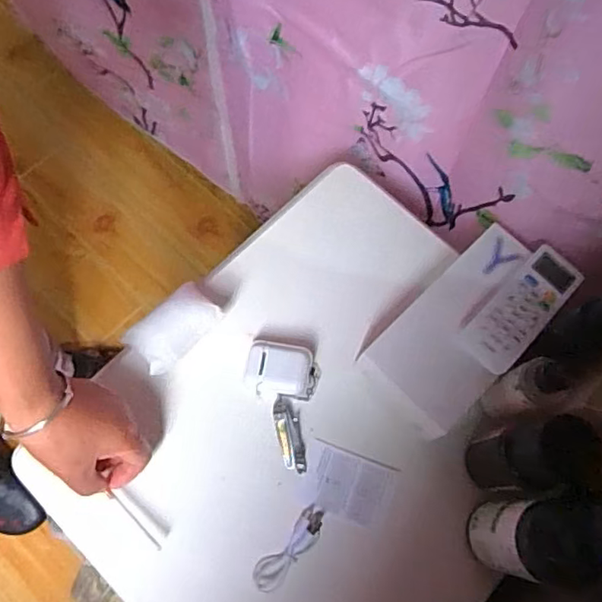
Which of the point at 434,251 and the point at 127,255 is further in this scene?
the point at 127,255

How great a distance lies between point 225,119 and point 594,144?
22.95 inches

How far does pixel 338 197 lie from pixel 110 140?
76.6cm

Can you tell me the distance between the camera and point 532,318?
472 mm

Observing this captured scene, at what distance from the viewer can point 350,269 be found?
572mm

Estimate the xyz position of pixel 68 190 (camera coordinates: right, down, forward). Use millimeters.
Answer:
(-470, -223, 1136)

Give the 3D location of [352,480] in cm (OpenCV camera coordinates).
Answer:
(4.5, 15.7, 49.3)

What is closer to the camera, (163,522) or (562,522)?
(562,522)

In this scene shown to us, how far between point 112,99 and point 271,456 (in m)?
0.850

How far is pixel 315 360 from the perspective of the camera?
527 millimetres

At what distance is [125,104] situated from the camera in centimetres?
107.0

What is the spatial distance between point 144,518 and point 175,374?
0.128 m

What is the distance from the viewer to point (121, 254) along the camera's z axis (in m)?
1.086

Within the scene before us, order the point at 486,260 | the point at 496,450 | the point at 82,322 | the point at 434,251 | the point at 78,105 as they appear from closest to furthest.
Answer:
the point at 496,450 → the point at 486,260 → the point at 434,251 → the point at 82,322 → the point at 78,105

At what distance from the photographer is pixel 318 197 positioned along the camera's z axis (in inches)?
23.31

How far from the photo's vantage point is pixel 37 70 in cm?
121.8

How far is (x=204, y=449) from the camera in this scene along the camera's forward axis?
50.7cm

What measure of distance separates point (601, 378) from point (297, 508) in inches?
10.35

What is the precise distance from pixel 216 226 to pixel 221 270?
0.554 metres

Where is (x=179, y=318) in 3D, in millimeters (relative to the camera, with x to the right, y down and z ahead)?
(-105, 15, 485)

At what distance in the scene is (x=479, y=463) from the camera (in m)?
0.477

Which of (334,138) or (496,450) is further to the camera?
(334,138)

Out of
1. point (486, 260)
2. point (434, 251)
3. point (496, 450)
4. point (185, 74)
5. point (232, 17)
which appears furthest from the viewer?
point (185, 74)
